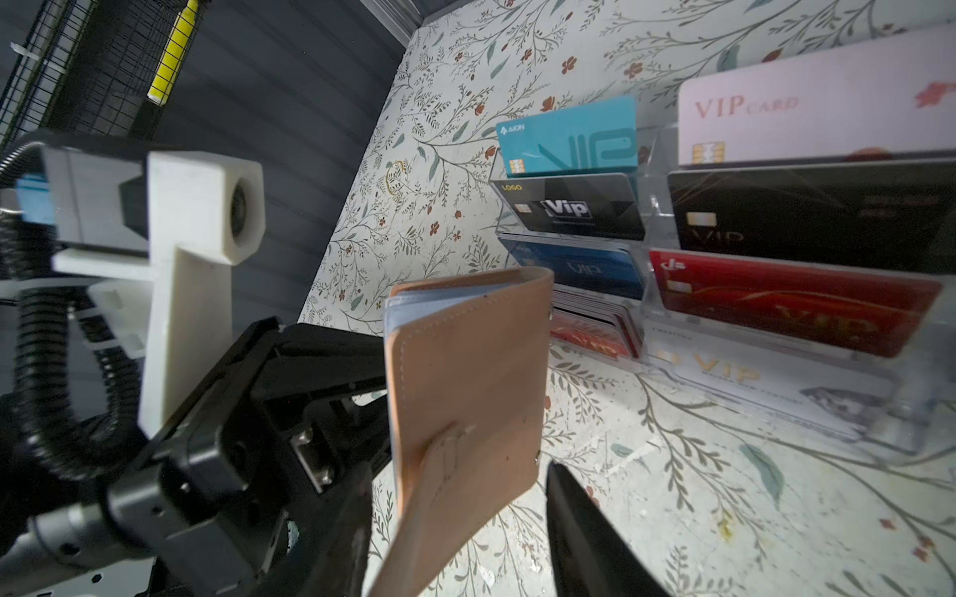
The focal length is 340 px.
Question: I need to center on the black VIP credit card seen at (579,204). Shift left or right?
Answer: Right

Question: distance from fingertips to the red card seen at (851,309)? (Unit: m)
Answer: 0.16m

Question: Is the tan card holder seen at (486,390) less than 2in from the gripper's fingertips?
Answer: Yes

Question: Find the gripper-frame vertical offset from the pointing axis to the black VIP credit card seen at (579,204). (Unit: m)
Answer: 0.04m up

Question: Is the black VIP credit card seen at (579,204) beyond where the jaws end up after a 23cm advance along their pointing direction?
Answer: No

